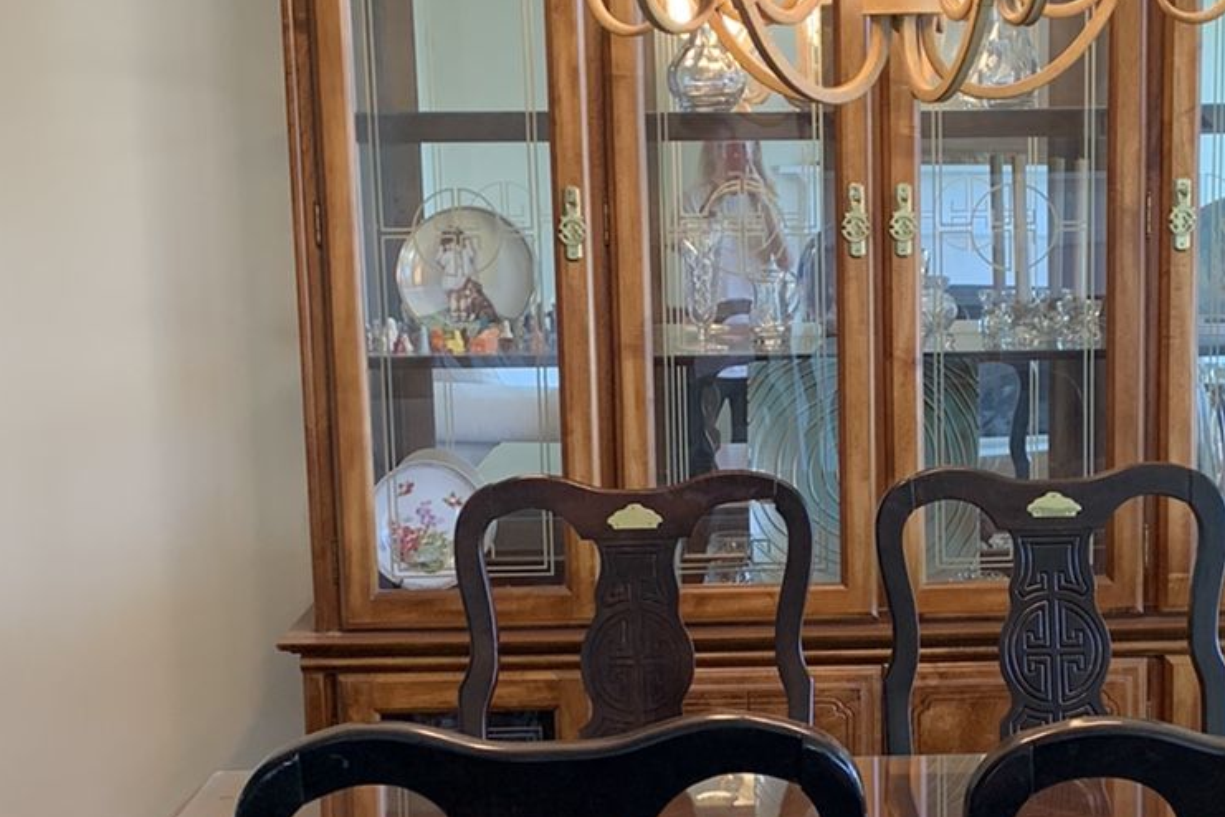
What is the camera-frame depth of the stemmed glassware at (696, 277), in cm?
308.8
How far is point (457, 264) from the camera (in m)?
3.078
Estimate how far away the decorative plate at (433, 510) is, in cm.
310.7
